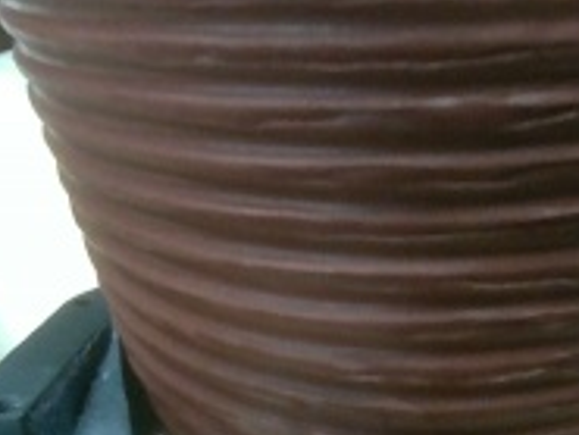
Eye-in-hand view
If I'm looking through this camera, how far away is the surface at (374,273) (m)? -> approx. 0.051 metres
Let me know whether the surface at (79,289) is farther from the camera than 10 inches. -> no
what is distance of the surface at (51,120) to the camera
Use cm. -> approx. 6.4 centimetres
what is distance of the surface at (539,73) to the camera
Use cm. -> approx. 4.5 centimetres
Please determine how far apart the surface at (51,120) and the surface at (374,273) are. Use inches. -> approx. 1.3 inches
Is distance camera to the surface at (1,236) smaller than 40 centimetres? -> yes
